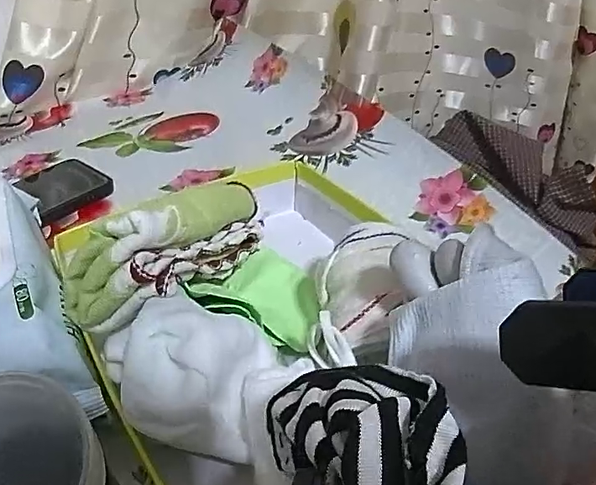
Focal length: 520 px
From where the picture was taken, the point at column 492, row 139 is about sixty-three centimetres away.
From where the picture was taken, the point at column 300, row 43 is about sixty-two centimetres away.
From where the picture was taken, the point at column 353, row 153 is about thirty-eight centimetres away.
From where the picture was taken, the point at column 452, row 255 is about sixteen centimetres away.
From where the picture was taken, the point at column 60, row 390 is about fourteen centimetres away.
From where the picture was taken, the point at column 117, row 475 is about seventeen centimetres away.
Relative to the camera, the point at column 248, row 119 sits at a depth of forty-six centimetres.
